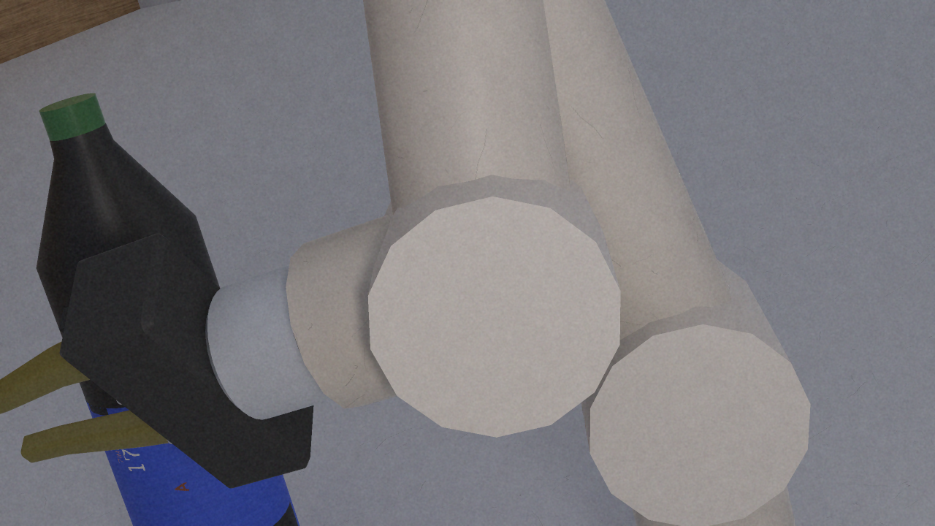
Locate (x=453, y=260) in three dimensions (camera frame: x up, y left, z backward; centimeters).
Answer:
(0.1, 0.5, -48.8)

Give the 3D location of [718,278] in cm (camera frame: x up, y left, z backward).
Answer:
(-0.6, -10.2, -58.4)

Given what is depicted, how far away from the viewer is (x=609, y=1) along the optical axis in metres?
2.498

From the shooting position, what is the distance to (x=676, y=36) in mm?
2063

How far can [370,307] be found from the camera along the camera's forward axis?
0.494 meters

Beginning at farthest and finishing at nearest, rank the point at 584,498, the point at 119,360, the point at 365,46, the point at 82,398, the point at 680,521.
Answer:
the point at 365,46, the point at 82,398, the point at 584,498, the point at 680,521, the point at 119,360

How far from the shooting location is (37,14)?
14.326ft

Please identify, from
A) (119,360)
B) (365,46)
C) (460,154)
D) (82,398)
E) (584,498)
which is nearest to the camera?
(460,154)

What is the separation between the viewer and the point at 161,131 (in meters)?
2.428

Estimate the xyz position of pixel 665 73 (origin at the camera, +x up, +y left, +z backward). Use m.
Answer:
(0.246, -0.257, -1.862)

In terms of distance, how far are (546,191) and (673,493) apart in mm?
151

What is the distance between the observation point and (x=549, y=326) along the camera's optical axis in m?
0.496

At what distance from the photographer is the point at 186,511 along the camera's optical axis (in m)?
0.771

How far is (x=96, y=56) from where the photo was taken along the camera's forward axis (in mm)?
3758

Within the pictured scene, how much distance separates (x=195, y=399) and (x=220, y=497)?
225mm

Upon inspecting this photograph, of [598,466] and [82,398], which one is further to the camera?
[82,398]

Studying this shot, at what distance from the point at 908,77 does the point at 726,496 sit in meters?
1.074

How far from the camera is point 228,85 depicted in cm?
271.3

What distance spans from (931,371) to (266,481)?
41.8cm

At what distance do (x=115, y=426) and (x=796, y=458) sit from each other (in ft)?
0.941

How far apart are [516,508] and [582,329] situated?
0.393m

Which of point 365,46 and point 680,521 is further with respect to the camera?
point 365,46

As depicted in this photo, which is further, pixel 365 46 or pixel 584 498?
pixel 365 46
